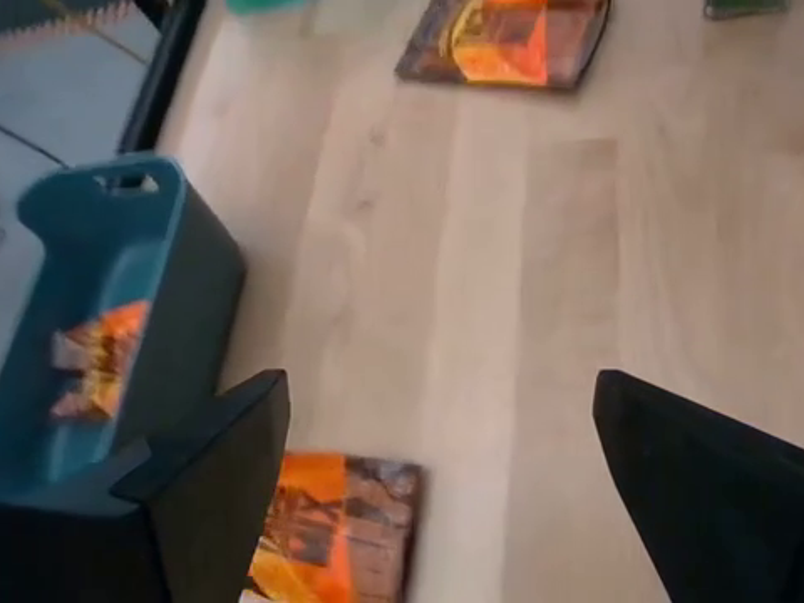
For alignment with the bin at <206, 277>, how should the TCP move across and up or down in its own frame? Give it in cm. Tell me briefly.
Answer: Shift 11.6 centimetres left and 3.4 centimetres down.
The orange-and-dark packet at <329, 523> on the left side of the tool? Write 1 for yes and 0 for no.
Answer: 1
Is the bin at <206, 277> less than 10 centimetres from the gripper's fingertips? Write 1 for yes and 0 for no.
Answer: 0
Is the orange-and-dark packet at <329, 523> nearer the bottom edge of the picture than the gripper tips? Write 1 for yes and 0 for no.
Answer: 1.
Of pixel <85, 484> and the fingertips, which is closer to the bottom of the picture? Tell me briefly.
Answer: Pixel <85, 484> is nearer the bottom of the picture than the fingertips.
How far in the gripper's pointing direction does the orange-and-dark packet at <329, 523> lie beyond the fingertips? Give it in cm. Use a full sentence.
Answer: Along the gripper's pointing direction, the orange-and-dark packet at <329, 523> lies ahead of the fingertips by 11.2 centimetres.
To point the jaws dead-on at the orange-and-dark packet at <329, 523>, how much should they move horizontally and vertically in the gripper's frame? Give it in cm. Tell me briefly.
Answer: Move the gripper 4.0 centimetres left and 13.1 centimetres down.
